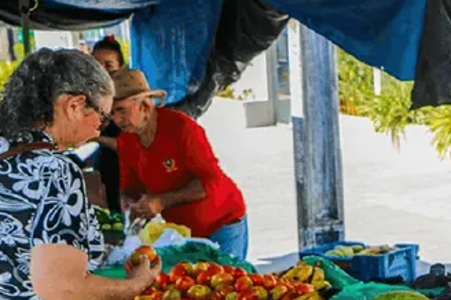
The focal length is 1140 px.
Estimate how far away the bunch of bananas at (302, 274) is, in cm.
539.8
